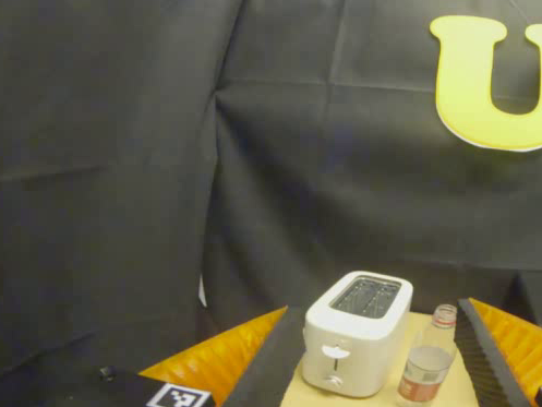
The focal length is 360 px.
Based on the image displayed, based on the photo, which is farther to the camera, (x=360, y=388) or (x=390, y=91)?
(x=390, y=91)

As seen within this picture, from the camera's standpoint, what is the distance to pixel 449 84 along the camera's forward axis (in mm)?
632

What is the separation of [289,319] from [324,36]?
2.603 feet

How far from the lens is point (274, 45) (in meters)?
0.790

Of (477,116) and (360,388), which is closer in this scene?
(360,388)

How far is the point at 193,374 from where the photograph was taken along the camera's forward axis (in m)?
0.105

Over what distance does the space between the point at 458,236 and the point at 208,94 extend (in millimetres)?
680

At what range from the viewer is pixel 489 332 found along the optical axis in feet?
0.342

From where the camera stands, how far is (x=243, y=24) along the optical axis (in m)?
0.804

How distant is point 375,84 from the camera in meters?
0.712

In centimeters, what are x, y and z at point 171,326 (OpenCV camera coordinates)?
(-26.4, 34.7, 80.2)

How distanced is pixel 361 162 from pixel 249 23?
505mm

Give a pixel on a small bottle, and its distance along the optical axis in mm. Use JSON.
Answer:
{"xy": [426, 372], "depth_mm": 405}

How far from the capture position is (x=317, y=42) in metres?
0.752

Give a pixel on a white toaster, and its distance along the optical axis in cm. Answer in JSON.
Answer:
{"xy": [358, 332], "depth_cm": 45.8}

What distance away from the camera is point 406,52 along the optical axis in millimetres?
672

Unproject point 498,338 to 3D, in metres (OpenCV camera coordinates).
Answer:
(0.077, 0.060, 0.099)

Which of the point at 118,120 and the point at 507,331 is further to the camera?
the point at 118,120

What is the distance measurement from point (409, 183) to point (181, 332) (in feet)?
2.301
